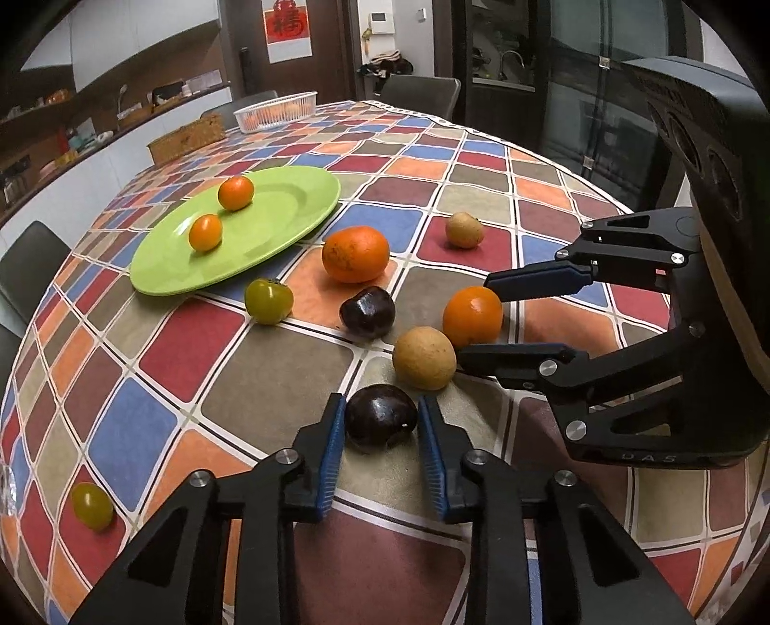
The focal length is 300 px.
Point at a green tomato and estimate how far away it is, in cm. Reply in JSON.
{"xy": [268, 300], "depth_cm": 15.4}
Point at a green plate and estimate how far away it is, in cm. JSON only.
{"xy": [292, 200], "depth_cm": 26.4}
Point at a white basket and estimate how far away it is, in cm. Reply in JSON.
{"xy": [263, 116], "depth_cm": 60.6}
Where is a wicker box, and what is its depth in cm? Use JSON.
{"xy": [196, 135], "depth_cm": 63.2}
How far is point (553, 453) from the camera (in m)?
0.109
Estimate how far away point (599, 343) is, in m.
0.146
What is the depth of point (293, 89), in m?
1.669
